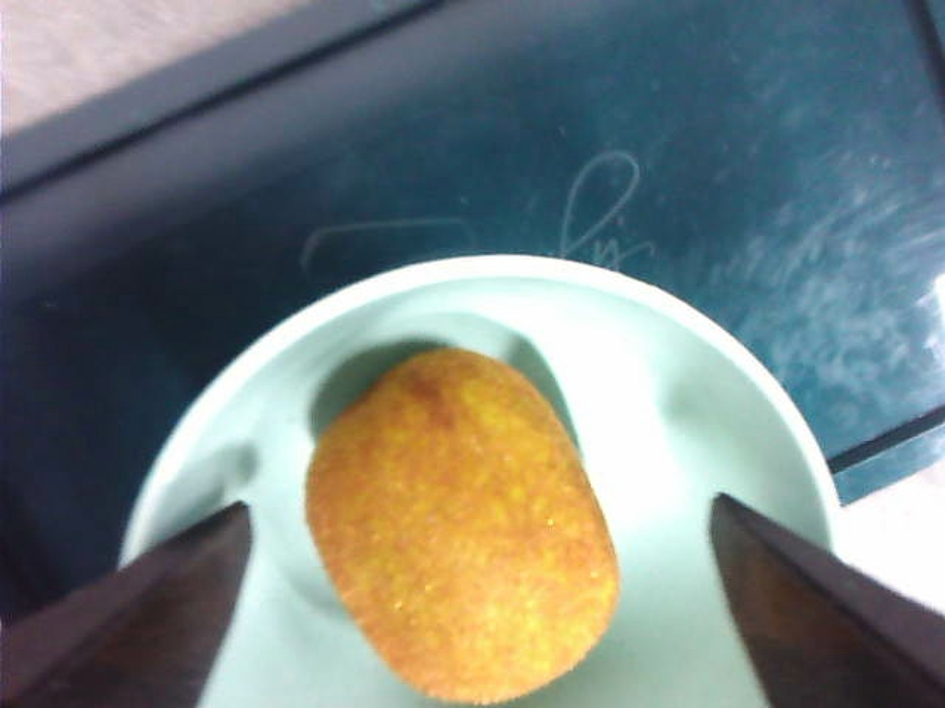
Question: Sideways move to line up with the yellowish fruit, please.
Answer: Left: 0.5 cm

Question: fingers to the bowl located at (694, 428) how far
Answer: Approx. 5.7 cm

Question: depth from camera for the yellowish fruit
Answer: Approx. 12.1 cm

